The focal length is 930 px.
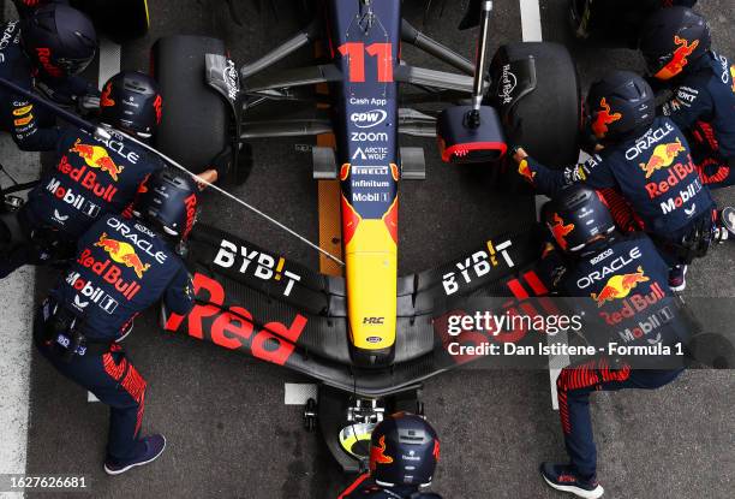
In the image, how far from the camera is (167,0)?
721cm

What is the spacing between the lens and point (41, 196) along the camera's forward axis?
17.8ft

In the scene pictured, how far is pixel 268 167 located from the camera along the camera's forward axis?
673 centimetres

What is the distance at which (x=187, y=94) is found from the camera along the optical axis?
591cm

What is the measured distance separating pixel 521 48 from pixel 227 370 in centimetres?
292

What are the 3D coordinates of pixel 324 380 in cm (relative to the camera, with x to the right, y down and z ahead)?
(-26, 79, 564)

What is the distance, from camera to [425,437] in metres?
4.77

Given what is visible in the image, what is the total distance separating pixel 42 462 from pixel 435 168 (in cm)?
334

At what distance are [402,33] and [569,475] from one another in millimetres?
3091

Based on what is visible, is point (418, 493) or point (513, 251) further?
point (513, 251)

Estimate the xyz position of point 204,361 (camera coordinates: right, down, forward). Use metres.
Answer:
(-1.07, 0.73, 6.11)

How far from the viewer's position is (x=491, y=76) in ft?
21.2

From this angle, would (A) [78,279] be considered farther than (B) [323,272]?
No

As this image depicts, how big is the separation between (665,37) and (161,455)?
4231 mm

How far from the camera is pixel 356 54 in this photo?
5930 mm

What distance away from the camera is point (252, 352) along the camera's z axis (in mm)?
5746

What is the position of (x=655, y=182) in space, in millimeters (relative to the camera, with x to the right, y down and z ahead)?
(1783, -417, 5770)

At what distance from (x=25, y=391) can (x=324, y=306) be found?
6.57 ft

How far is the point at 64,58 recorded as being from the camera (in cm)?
571

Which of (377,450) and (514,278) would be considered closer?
(377,450)

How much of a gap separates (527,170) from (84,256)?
280cm
